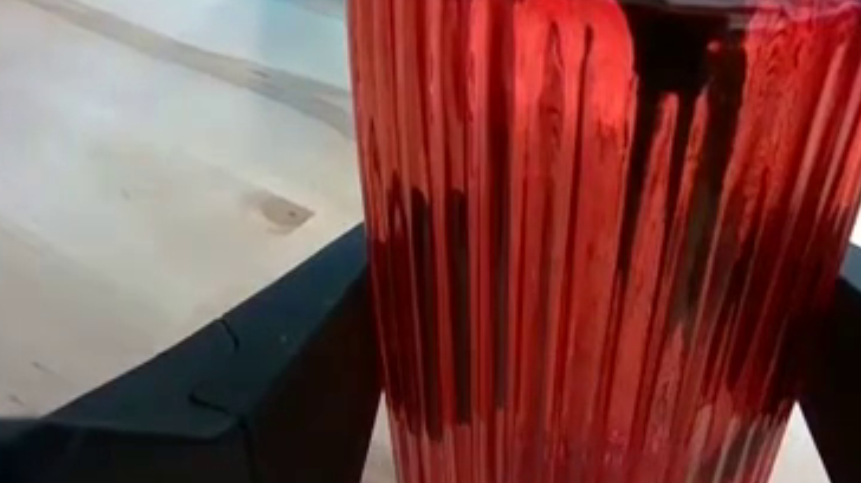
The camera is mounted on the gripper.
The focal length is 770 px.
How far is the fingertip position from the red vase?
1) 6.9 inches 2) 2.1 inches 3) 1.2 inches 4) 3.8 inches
2
